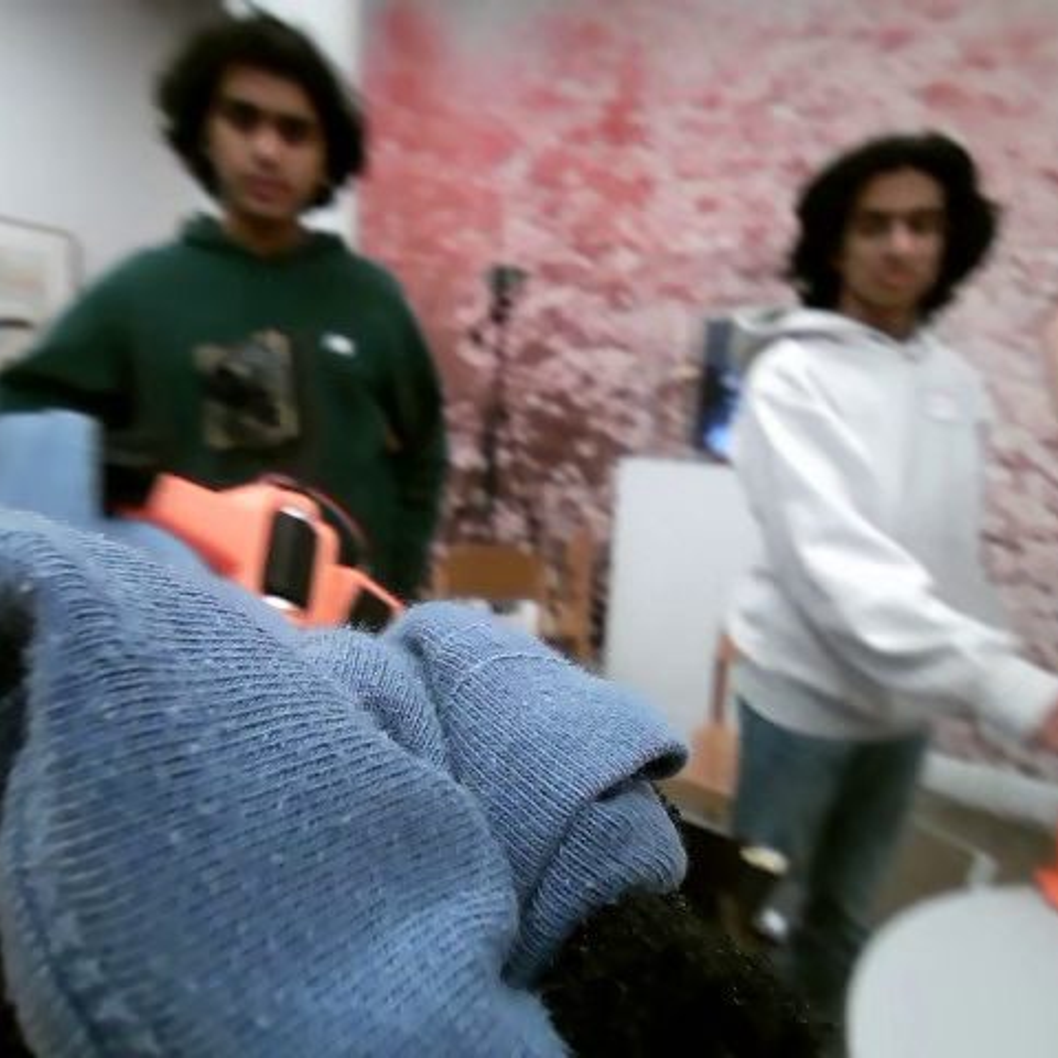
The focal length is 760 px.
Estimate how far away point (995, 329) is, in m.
2.229
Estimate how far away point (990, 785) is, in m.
2.331
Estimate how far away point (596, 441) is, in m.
2.884
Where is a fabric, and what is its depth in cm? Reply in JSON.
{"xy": [867, 605], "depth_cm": 85.1}
